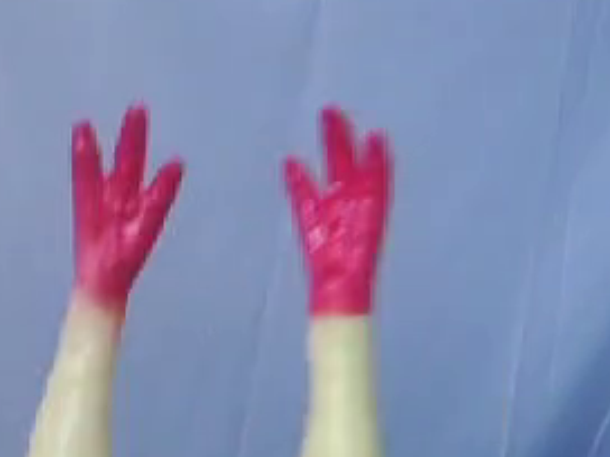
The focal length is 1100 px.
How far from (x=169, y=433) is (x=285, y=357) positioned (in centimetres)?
7.7

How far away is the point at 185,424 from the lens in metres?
0.608

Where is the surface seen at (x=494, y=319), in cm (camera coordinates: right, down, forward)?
(12.3, 5.9, 70.7)

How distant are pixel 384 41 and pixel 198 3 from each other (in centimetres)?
11.3

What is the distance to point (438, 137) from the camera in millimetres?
631

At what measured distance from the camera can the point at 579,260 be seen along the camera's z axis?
73.0 centimetres

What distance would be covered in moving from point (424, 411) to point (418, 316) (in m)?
0.071

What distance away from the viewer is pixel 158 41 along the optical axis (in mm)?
518

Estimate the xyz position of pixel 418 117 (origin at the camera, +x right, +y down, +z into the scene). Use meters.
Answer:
(0.063, -0.062, 0.618)

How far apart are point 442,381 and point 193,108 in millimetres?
266

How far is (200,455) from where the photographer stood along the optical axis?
61.9cm

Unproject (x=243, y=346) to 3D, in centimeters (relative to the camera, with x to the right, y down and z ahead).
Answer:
(-3.4, 6.5, 60.7)

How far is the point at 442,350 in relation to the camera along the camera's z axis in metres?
0.692

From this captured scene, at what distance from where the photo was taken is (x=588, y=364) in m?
0.770

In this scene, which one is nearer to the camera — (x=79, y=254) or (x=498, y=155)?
(x=79, y=254)

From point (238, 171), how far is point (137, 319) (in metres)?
0.092

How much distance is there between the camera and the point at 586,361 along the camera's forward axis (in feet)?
2.520

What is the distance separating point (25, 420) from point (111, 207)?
12.2cm

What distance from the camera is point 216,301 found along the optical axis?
59.1 cm
